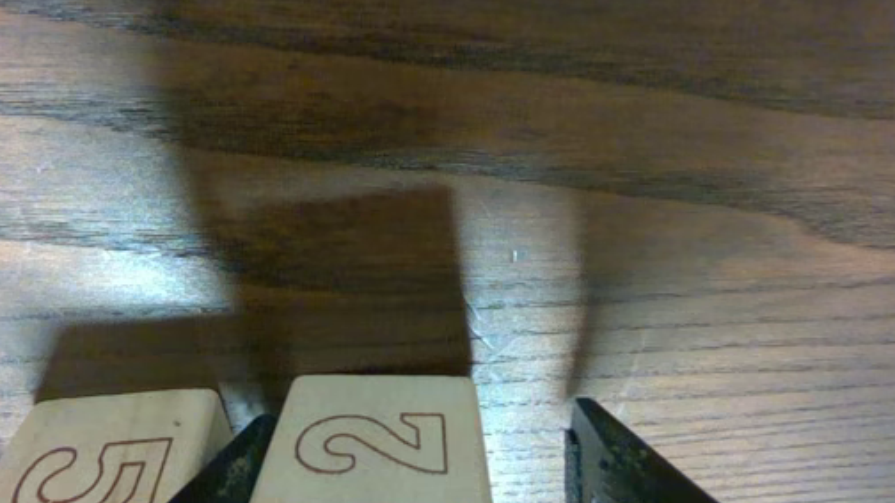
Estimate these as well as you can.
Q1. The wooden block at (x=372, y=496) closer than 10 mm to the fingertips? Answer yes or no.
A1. no

